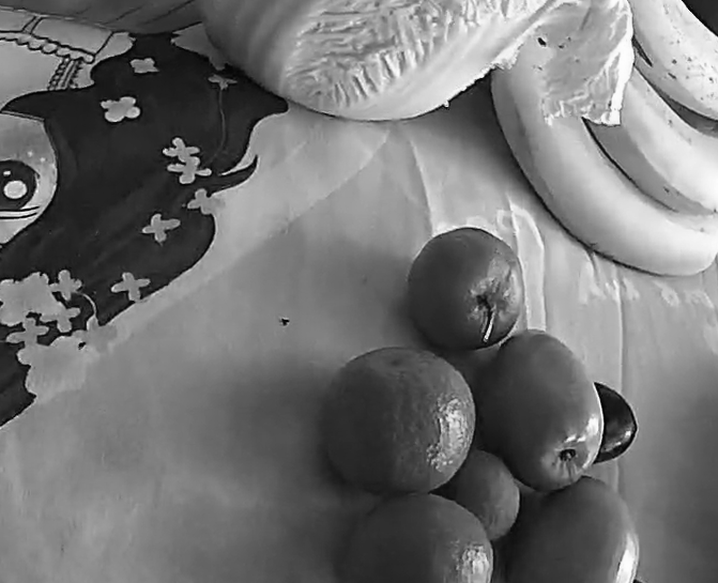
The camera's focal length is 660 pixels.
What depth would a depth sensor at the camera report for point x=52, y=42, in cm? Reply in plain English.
I'd say 21.6 cm.
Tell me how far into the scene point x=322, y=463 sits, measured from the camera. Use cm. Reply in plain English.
Maybe 17.3 cm.
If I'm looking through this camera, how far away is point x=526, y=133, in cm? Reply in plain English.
It's 25.1 cm away.
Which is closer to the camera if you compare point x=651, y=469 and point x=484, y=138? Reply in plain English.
Point x=651, y=469 is closest.
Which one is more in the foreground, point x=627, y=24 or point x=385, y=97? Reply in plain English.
It looks like point x=627, y=24 is nearer.
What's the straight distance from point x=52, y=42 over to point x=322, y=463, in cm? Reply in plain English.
The distance is about 17.9 cm.
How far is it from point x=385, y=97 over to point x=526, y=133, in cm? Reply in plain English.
They're about 6.1 cm apart.
